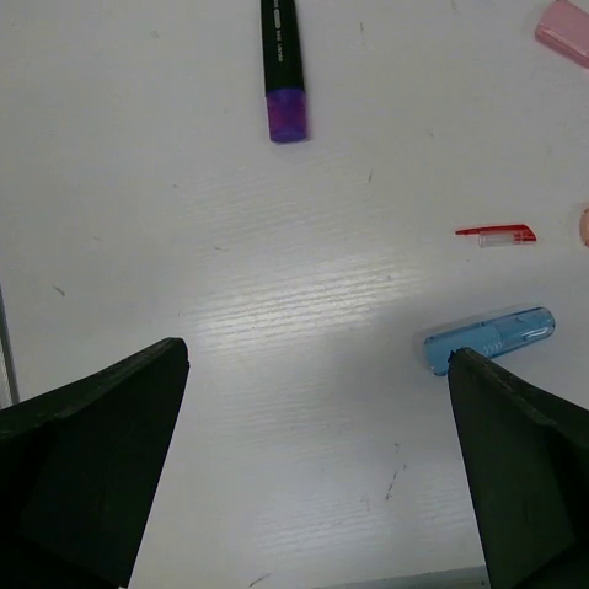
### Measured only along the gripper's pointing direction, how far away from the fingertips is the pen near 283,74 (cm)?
24.3cm

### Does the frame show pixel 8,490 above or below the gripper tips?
below

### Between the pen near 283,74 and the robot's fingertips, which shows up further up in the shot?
the pen near 283,74

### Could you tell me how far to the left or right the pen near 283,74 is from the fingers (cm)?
left 3.1cm

